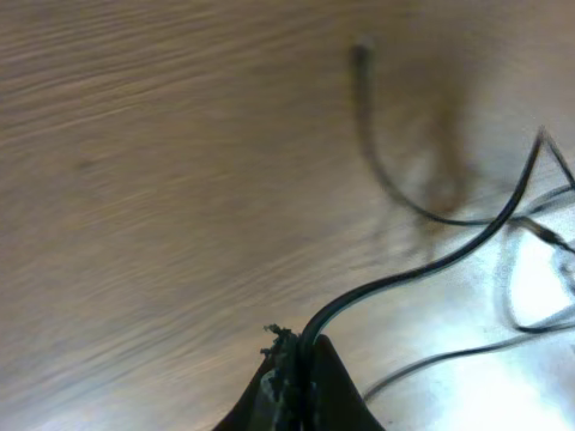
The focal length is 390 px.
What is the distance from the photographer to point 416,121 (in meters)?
0.283

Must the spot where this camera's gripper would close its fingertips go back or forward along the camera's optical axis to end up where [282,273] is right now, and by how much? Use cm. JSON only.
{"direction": "forward", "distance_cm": 18.9}

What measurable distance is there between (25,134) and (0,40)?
54 millimetres

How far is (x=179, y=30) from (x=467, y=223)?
0.252 meters

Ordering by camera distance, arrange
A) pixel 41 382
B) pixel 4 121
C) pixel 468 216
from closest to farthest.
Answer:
1. pixel 4 121
2. pixel 41 382
3. pixel 468 216

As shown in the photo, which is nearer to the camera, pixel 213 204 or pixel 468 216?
pixel 213 204

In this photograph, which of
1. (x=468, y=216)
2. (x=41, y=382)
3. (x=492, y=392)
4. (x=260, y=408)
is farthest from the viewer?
(x=492, y=392)

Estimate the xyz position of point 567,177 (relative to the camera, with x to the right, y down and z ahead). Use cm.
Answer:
(23.8, -3.2, 31.5)

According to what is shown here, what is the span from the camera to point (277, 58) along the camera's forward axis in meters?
0.260

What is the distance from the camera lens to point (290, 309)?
289 millimetres

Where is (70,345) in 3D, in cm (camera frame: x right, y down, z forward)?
(-14.4, 8.6, 26.6)

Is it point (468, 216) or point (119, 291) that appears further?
point (468, 216)

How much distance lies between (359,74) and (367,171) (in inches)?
2.70

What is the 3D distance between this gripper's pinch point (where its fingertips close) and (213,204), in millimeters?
186

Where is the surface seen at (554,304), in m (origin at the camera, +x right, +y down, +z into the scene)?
(0.240, 0.080, 0.333)

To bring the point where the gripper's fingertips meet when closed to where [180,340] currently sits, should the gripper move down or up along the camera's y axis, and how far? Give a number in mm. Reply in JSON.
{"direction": "down", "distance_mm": 54}

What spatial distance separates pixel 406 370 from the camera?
316 millimetres

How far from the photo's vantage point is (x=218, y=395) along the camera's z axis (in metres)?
0.290

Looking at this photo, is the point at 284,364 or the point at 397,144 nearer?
the point at 284,364

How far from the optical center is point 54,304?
260 mm

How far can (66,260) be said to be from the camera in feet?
0.844

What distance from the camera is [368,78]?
0.893 feet

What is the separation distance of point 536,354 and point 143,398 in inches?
13.14

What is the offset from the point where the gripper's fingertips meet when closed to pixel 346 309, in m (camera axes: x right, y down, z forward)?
(0.041, 0.039, 0.202)

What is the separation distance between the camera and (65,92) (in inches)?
9.54

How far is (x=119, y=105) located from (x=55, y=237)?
0.304 feet

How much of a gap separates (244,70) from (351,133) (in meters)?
0.085
